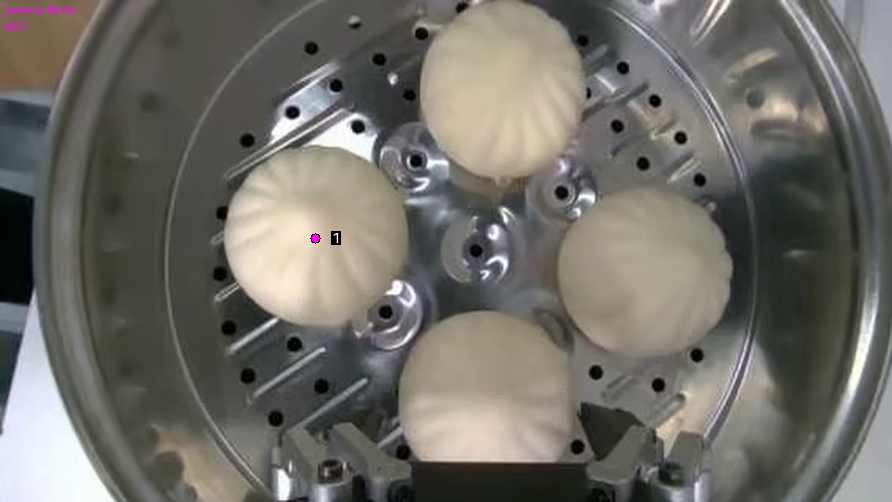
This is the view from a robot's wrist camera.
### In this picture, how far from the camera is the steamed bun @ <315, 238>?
about 19.1cm

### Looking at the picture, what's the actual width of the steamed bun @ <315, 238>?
about 7.2cm

